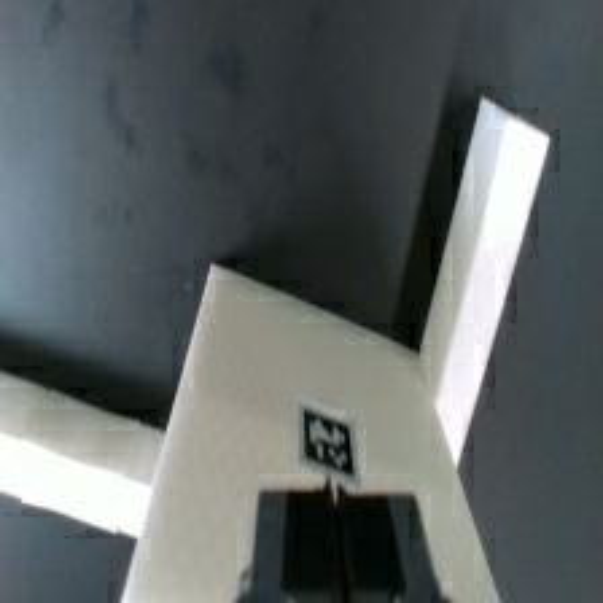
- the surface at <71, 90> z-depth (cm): 20.5
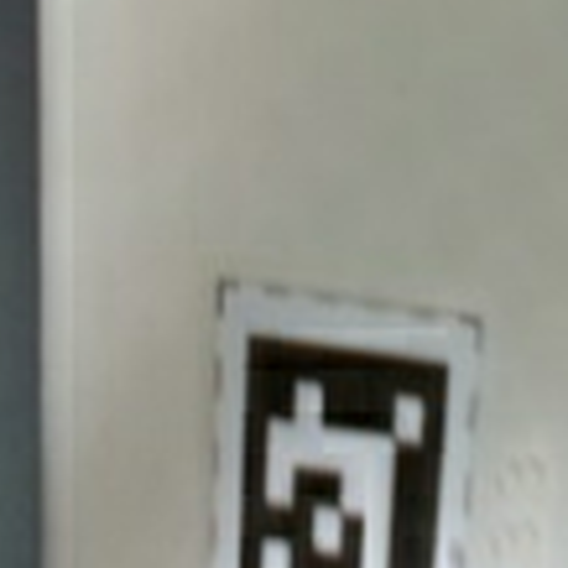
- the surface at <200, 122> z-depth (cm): 7.8
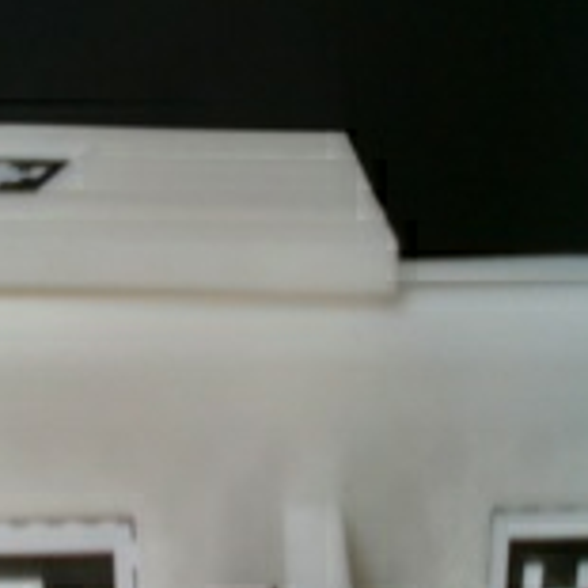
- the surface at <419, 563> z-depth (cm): 11.1
